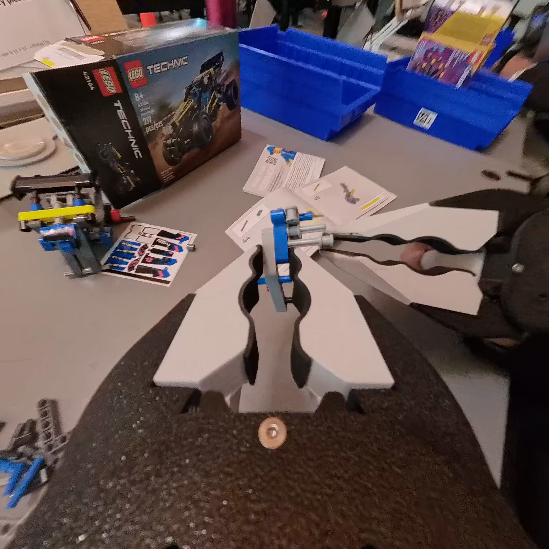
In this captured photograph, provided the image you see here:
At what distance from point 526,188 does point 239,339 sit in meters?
0.610

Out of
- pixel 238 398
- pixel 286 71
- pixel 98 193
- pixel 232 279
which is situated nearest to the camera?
pixel 232 279

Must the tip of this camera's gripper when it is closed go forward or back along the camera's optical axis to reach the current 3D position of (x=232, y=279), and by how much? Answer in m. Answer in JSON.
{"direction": "back", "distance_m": 0.048}

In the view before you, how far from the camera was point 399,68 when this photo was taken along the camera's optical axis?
52.7 cm

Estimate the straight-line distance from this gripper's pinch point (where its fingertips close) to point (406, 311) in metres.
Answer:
0.183

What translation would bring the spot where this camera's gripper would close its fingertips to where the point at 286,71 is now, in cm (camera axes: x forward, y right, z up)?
(24.9, 2.1, 34.0)

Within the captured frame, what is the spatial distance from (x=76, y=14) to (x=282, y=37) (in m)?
0.463

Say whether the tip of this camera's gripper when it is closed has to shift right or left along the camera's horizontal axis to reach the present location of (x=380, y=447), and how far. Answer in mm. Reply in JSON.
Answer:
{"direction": "right", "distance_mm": 22}

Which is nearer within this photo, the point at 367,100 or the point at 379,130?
the point at 367,100

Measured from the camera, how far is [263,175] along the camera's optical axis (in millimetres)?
366

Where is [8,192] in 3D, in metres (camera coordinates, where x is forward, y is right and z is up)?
(0.296, -0.342, 0.106)

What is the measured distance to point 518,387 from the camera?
0.723 feet

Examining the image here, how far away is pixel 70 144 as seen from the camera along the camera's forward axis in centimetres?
22.9

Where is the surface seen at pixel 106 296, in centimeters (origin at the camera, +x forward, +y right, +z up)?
(23.2, -16.9, -2.2)

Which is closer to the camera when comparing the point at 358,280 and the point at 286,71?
the point at 358,280

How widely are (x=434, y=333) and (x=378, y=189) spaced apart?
0.796 feet

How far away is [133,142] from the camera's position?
26.5 centimetres

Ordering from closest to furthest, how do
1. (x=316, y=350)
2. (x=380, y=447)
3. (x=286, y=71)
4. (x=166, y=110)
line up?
(x=380, y=447), (x=316, y=350), (x=166, y=110), (x=286, y=71)

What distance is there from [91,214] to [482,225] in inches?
12.09

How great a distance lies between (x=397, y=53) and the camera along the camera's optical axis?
3.423 feet

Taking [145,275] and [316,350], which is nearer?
[316,350]

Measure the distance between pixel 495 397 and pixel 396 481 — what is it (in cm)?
25.2

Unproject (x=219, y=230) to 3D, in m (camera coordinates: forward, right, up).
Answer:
(0.296, -0.071, 0.056)

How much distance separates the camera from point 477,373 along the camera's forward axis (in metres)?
0.220

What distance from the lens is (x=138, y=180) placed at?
0.294 meters

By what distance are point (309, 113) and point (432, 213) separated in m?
0.395

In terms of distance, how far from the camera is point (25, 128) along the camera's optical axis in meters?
0.375
